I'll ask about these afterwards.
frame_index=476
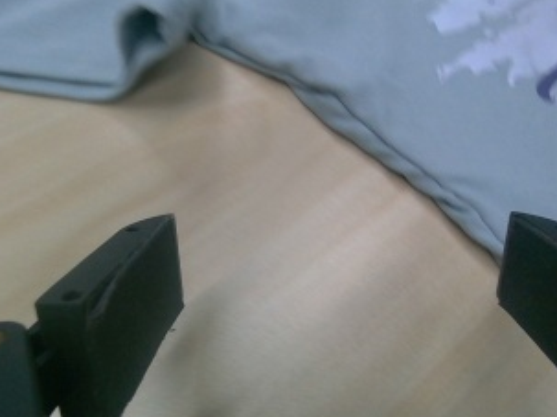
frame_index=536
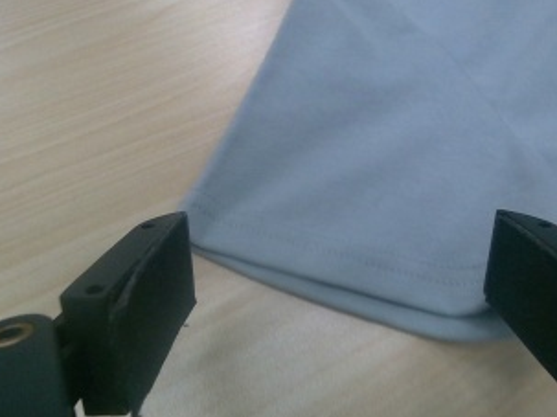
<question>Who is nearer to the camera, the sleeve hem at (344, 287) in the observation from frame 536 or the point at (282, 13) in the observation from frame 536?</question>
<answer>sleeve hem at (344, 287) in the observation from frame 536</answer>
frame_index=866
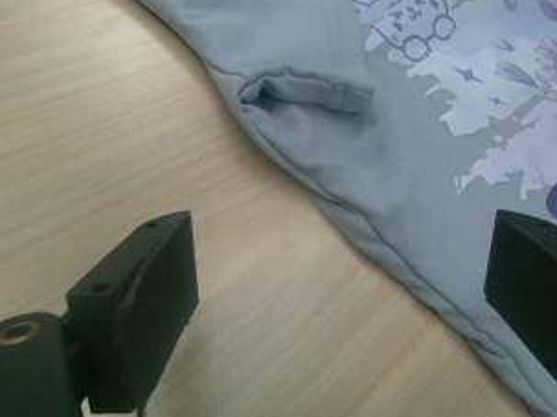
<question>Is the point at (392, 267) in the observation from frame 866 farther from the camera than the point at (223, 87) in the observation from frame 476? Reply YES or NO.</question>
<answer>NO</answer>
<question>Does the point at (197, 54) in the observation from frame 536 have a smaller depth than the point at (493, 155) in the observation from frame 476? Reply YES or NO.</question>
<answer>NO</answer>
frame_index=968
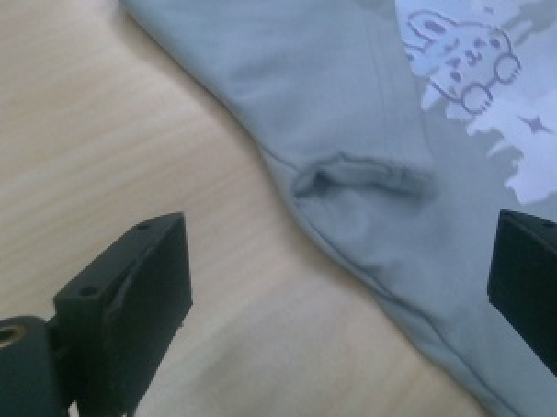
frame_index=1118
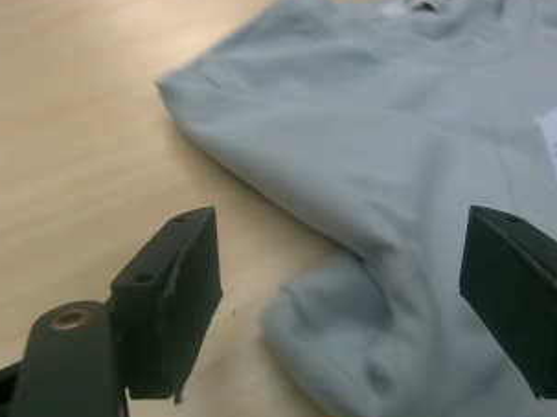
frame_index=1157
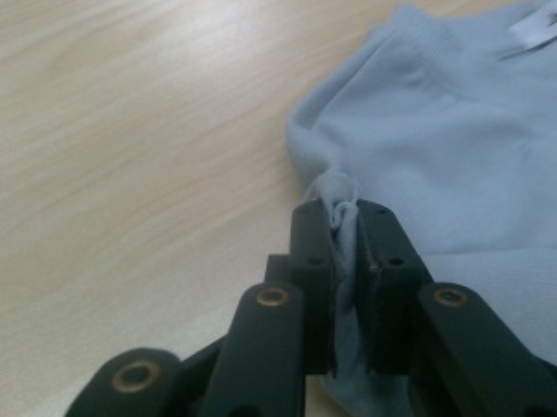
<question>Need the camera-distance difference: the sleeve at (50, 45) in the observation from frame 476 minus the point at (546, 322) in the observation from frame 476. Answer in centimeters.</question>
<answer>10.0</answer>
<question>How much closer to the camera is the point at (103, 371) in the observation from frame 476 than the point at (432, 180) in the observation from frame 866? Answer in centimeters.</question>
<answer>9.5</answer>
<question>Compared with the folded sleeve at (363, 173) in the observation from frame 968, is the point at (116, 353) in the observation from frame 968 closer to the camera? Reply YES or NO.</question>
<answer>YES</answer>
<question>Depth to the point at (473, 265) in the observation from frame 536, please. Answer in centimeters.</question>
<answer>13.3</answer>
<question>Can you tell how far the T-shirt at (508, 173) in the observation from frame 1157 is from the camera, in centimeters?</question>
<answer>11.4</answer>
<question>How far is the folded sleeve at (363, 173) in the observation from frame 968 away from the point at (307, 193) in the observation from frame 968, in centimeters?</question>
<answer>2.2</answer>
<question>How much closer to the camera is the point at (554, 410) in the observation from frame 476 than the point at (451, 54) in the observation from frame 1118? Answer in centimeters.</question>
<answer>11.4</answer>
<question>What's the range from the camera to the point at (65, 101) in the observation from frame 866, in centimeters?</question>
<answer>16.2</answer>
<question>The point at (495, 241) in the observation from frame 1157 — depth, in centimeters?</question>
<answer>9.8</answer>
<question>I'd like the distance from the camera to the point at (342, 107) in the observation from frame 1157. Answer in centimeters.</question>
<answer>12.9</answer>
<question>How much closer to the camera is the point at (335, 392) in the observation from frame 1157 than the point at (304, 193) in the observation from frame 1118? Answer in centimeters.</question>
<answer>4.5</answer>
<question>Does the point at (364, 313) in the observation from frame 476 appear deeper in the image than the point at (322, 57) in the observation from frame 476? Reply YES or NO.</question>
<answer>NO</answer>
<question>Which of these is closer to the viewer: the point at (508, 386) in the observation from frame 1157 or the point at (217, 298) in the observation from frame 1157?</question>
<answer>point at (508, 386) in the observation from frame 1157</answer>
